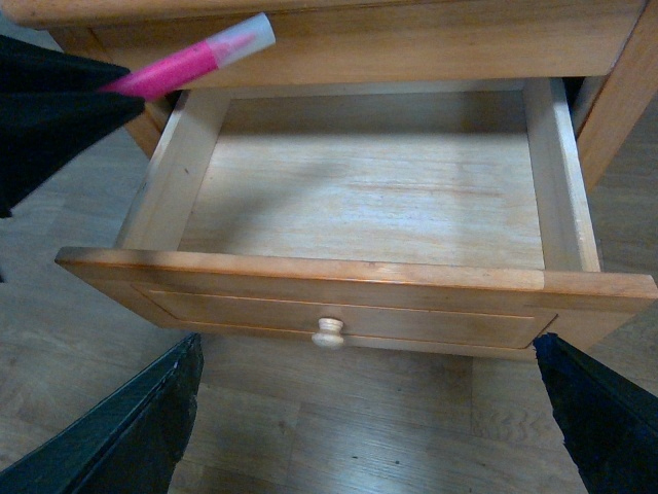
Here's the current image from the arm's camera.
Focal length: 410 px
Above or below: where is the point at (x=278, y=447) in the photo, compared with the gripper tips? below
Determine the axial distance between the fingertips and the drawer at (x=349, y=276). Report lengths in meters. 0.123
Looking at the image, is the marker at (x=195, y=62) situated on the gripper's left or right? left
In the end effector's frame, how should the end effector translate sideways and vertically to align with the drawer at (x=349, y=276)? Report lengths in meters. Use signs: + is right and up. 0.003, -0.062
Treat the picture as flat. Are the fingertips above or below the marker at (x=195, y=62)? below
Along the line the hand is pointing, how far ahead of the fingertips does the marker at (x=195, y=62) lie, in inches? 5.6
